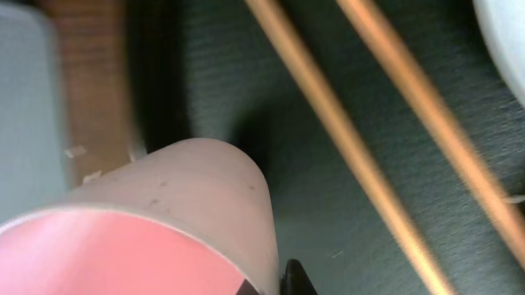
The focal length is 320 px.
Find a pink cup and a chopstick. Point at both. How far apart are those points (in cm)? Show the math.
Pink cup: at (130, 261), depth: about 11.6 cm
Chopstick: at (376, 31), depth: about 12.3 cm
Offset in the image plane: about 12.6 cm
Depth offset = 12.3 - 11.6 = 0.7 cm
Total distance = sqrt(offset in the image plane^2 + depth offset^2) = sqrt(12.6^2 + 0.7^2) = 12.6 cm
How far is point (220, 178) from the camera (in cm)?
9.6
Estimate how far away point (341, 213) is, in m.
0.15
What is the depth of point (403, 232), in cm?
14.3
